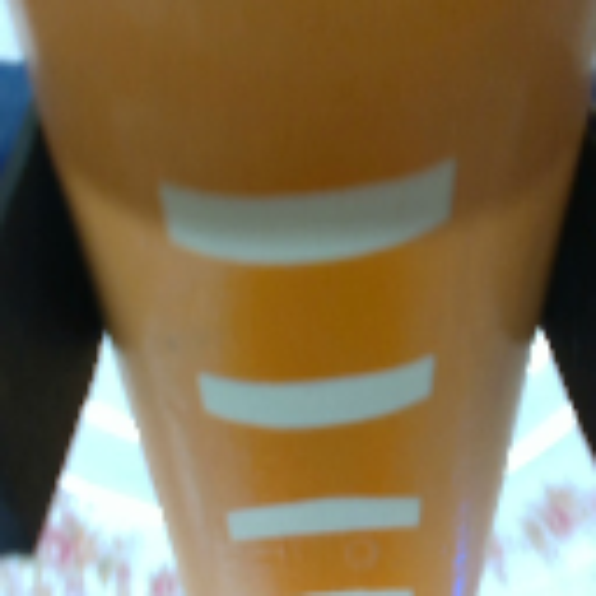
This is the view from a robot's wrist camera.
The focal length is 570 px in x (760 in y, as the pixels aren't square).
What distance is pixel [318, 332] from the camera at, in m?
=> Approx. 0.076 m
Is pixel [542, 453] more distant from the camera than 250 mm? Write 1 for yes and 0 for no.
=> 0
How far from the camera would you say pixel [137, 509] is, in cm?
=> Approx. 17.9 cm
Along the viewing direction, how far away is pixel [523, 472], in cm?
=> Approx. 16.1 cm
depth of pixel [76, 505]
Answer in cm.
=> Approx. 17.9 cm
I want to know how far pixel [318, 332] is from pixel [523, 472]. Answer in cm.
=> Approx. 10.9 cm
